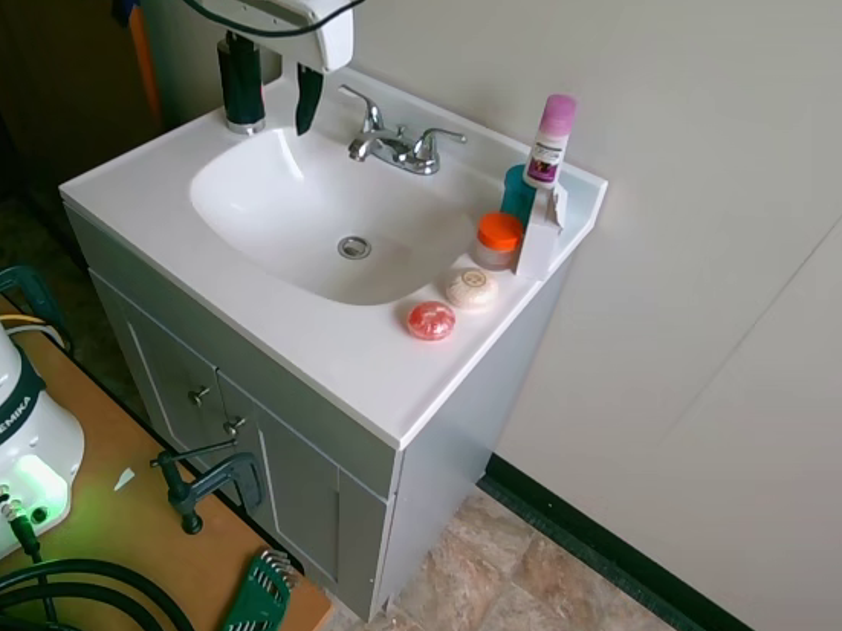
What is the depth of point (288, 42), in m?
0.612
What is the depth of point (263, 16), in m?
0.616
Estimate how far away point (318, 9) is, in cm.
55.5
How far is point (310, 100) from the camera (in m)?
0.664
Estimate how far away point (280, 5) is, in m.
0.596
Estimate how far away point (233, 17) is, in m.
0.649
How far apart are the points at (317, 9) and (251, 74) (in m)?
0.175
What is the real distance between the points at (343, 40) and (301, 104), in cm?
9.6
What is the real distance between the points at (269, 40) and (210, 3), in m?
0.095
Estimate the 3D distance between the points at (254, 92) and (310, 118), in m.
0.091
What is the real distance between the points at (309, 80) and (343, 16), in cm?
8.4
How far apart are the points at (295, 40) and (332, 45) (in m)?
0.047
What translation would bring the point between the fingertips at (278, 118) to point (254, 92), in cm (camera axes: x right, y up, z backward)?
-3.0, 3.2, -0.4
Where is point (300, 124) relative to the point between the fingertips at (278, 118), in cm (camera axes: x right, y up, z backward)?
3.0, -1.7, 3.9
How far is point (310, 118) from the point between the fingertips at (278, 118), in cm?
5.4
